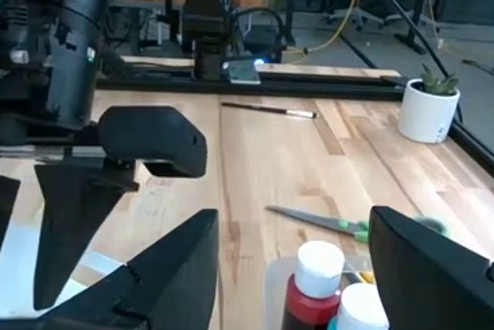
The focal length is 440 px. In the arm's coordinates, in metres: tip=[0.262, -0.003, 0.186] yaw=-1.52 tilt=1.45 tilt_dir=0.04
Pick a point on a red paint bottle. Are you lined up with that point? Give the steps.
Red paint bottle: at (312, 282)
Spot straight below the gripper: below the image
Gap right in the image: about 0.022 m
Gap up in the image: about 0.095 m
Image right, in the arm's axes = (cos(yaw), sin(yaw)) = (cos(-1.52), sin(-1.52)) = (0.051, -0.999)
Image up, in the arm's axes = (-sin(yaw), cos(yaw)) = (0.999, 0.051)
Move = gap right * image right + gap up * image up = 0.022 * (0.051, -0.999) + 0.095 * (0.999, 0.051) = (0.096, -0.017) m
Goal = tip + move = (0.262, -0.003) + (0.096, -0.017) = (0.358, -0.020) m
Length of the move = sqrt(0.096^2 + (-0.017)^2) = 0.097 m
Lined up (within 0.02 m)? 0.097 >= 0.02, so no
